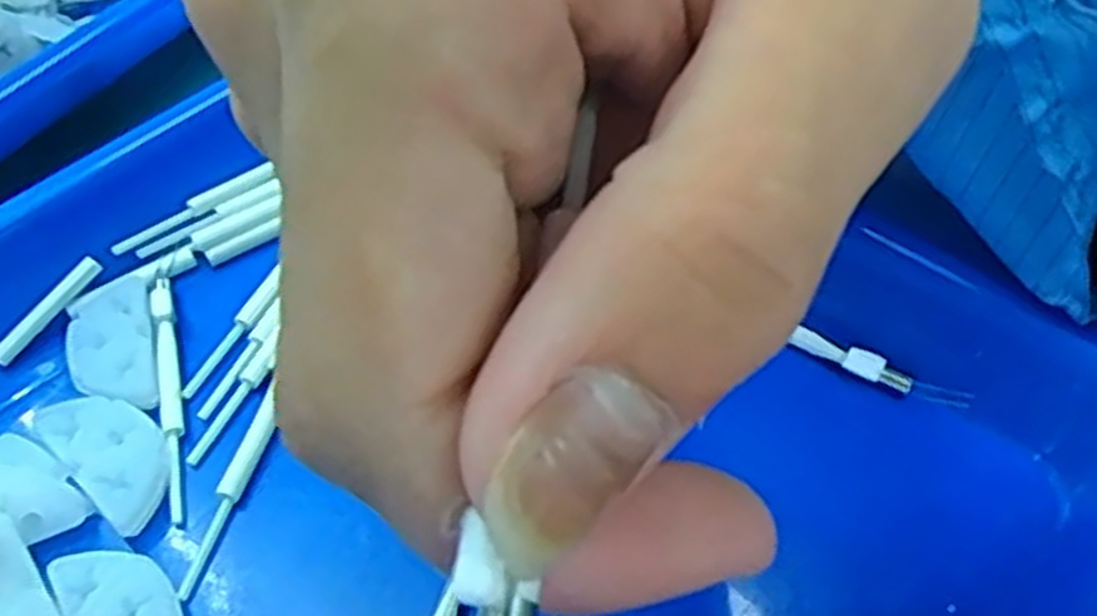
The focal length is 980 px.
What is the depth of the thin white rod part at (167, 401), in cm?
23.2
